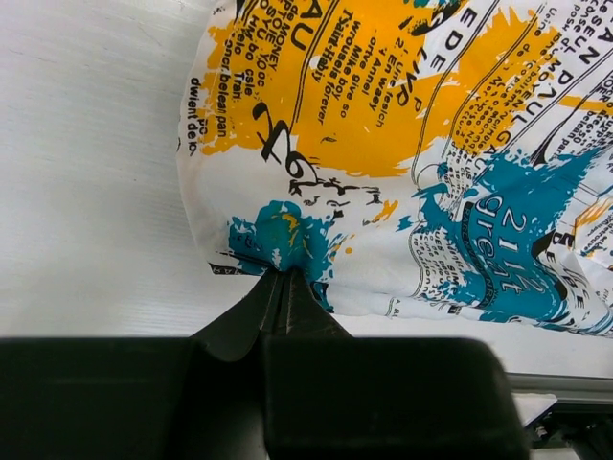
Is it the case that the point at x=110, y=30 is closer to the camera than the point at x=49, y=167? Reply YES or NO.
YES
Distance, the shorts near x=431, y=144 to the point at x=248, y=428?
roughly 6.2 in
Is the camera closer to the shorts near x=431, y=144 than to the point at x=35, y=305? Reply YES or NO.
YES
